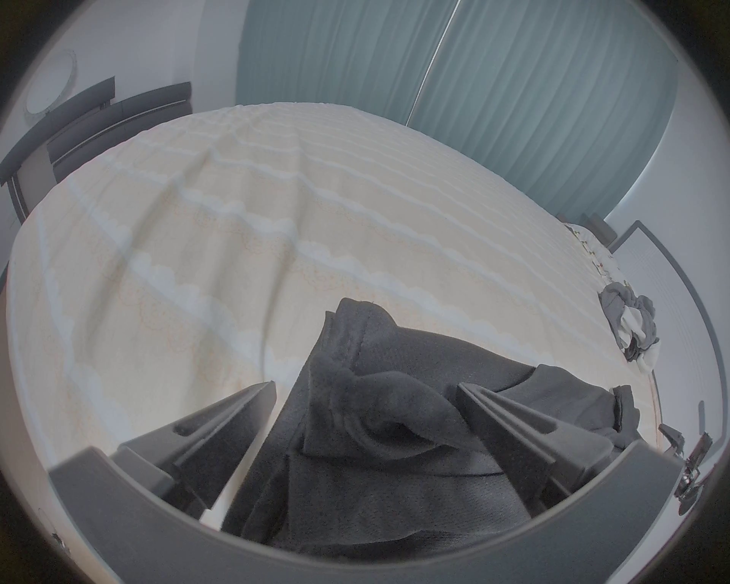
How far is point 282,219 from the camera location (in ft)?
0.441

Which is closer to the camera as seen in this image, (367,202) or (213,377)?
(213,377)

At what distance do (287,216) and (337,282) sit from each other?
0.068 metres

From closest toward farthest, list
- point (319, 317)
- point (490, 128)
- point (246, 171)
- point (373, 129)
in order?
point (319, 317) < point (246, 171) < point (373, 129) < point (490, 128)

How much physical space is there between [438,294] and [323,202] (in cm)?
12.6

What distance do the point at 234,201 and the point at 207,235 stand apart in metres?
0.043

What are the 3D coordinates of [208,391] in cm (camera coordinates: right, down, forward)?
(-6.5, 4.1, 6.4)

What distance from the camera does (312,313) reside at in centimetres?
10.3

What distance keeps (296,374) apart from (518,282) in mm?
241

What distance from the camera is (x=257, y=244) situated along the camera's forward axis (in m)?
0.116

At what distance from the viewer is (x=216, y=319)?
0.083 meters

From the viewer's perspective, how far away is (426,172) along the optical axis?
0.323 meters

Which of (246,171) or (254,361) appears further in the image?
(246,171)

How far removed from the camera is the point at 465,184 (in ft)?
1.224

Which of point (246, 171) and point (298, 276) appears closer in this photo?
point (298, 276)

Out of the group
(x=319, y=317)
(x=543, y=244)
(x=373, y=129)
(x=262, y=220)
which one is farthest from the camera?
(x=373, y=129)

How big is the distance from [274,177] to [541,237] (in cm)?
58.7

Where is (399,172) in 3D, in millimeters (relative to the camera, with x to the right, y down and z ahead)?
(55, -188, 277)

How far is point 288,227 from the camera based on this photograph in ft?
0.431

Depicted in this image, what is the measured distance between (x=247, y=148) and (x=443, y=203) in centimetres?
27.6

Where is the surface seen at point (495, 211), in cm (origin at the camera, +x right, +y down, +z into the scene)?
(26.4, -16.3, 33.3)

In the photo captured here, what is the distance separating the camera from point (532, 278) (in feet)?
0.709

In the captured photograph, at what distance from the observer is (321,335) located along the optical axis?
0.318 ft
